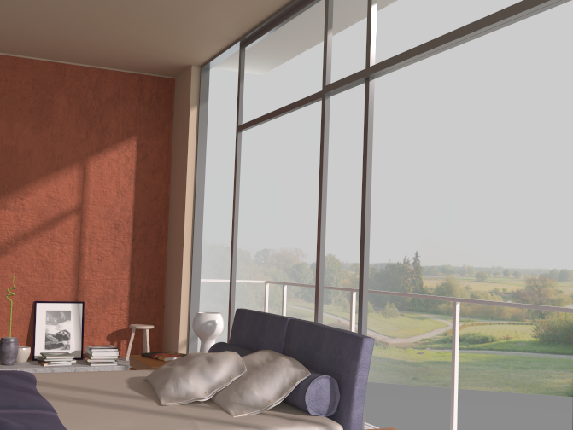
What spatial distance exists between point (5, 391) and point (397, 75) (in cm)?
2153

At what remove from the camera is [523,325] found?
22.4 metres

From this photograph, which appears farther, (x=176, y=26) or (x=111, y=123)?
(x=111, y=123)

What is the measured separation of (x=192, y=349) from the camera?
285 inches

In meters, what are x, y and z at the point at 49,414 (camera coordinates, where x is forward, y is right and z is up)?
(3.27, -1.02, -0.86)

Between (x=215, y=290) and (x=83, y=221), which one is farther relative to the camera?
(x=215, y=290)

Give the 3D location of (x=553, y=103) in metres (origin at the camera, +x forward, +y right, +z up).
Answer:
(22.66, 8.05, 3.36)

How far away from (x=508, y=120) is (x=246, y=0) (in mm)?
18912

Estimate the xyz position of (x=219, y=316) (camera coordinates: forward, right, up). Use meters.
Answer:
(5.16, -0.46, -0.69)

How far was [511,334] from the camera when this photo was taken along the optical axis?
22518 mm

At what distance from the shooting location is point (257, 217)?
980 inches

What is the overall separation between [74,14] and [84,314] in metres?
2.95

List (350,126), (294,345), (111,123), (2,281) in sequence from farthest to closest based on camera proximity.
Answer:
(350,126) → (111,123) → (2,281) → (294,345)

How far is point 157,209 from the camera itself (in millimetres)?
7776

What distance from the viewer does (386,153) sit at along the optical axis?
23.9 metres

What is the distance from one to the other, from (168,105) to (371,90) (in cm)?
384

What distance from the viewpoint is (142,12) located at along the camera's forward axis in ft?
19.2

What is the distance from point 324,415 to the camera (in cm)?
349

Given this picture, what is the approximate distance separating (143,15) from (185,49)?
916 millimetres

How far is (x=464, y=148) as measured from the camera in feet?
76.3

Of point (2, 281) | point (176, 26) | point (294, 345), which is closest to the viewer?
point (294, 345)

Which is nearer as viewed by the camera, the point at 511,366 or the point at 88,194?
the point at 88,194

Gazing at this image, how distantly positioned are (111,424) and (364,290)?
1.76m
